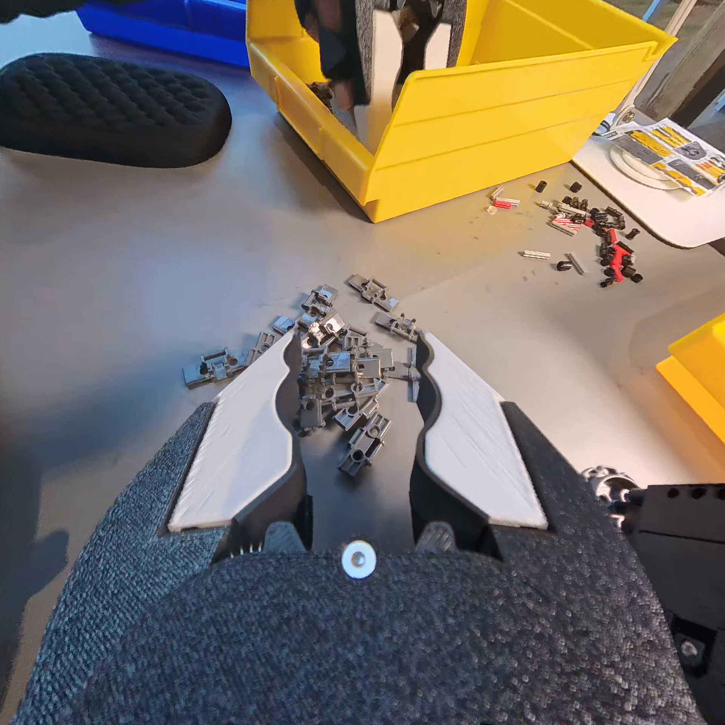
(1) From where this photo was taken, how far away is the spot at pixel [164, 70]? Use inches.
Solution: About 11.0in from the camera.
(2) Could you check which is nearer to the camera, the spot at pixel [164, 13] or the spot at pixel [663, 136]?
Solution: The spot at pixel [164, 13].
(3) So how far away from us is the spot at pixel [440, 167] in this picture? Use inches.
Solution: Somewhere near 9.1in.
